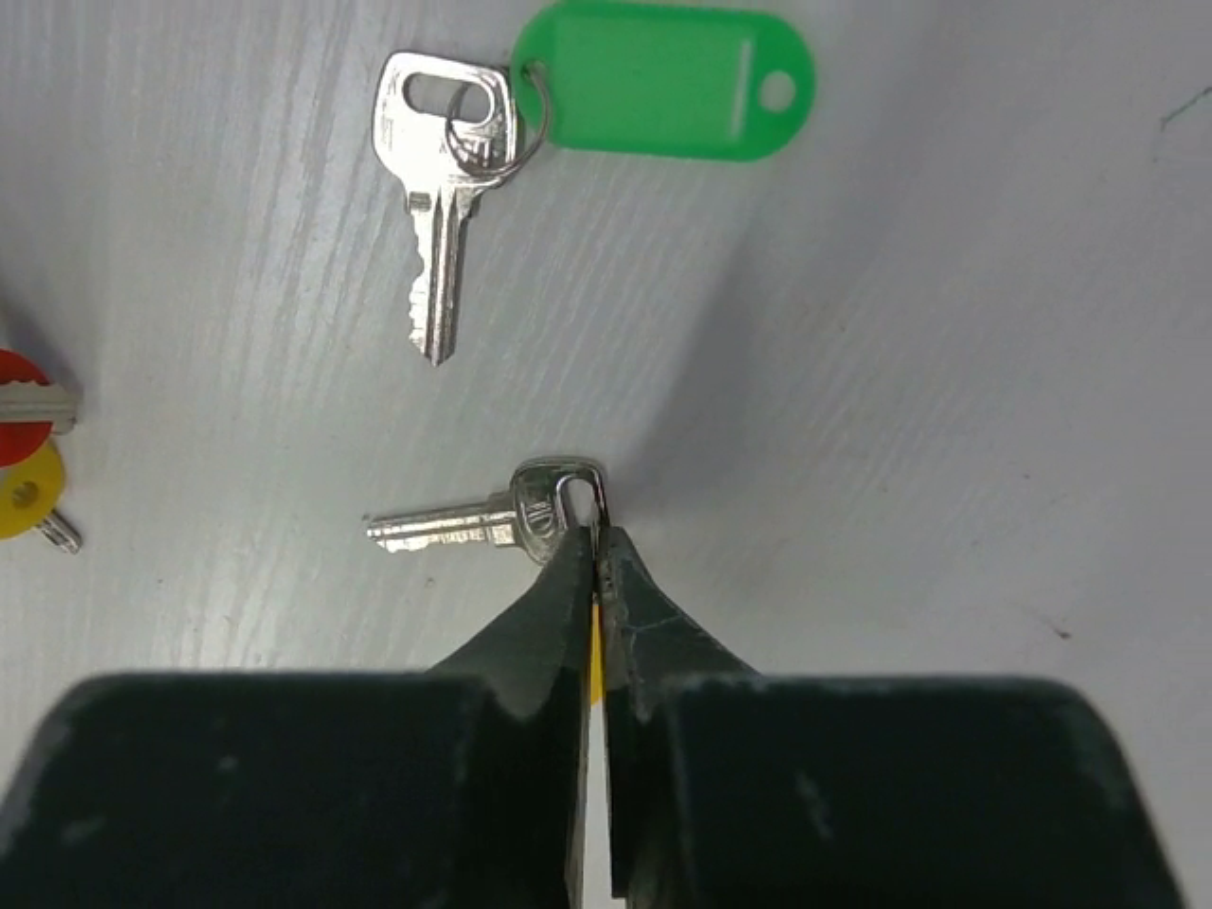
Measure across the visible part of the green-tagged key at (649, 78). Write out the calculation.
Physical size ≈ 4.9 cm
Edges: (511, 67), (813, 92)
Size in the image = √((813 - 511)² + (92 - 67)²) = 303 px
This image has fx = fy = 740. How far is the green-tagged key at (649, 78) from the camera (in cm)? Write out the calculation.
Depth = focal length × physical size / size in the image = 740 × 4.9 / 303 = 12.0 cm
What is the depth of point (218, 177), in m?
0.128
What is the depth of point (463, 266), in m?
0.134
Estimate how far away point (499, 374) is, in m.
0.143
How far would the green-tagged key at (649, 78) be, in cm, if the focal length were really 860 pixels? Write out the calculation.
Depth = focal length × physical size / size in the image = 860 × 4.9 / 303 = 13.9 cm
